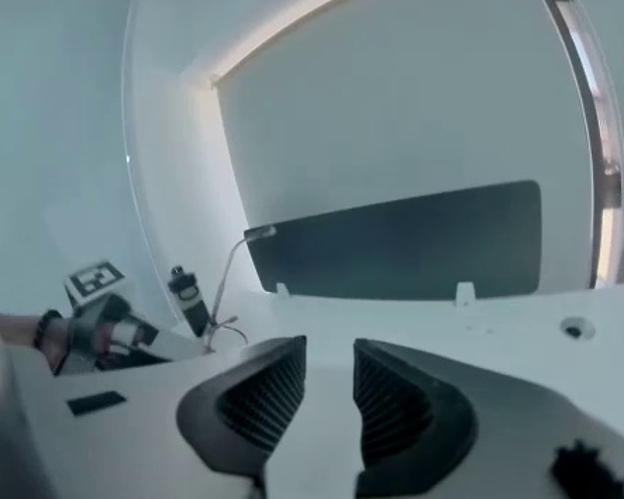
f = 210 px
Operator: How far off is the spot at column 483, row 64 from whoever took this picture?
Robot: About 33.8 centimeters.
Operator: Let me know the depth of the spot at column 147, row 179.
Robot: About 64.4 centimeters.
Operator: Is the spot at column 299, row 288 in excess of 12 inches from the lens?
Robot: Yes.
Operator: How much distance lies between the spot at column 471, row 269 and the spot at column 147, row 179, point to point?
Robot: About 100.5 centimeters.
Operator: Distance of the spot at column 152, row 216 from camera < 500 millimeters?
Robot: No.
